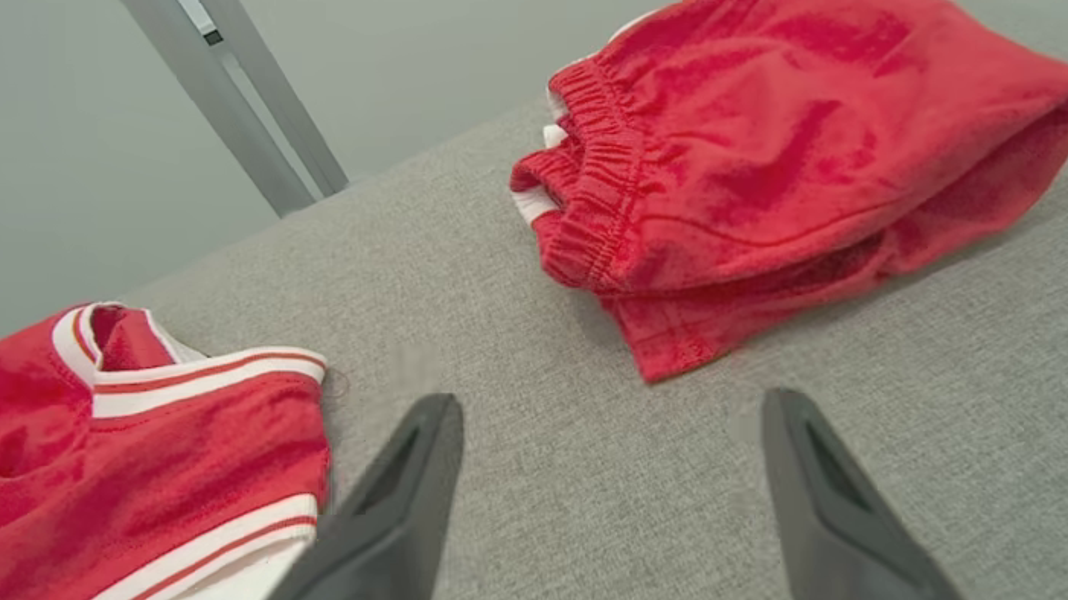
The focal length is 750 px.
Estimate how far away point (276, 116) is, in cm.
68.3
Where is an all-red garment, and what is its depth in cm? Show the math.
Position in the image: (811, 133)
Opposite edges: (540, 250), (1009, 41)
Size in pixels = √((1009 - 540)² + (250 - 41)²) = 513 px
Physical size ≈ 14.6 cm
Depth = focal length · physical size / size in pixels = 750 · 14.6 / 513 = 21.3 cm
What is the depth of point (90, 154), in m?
0.645
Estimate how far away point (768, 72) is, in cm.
24.1
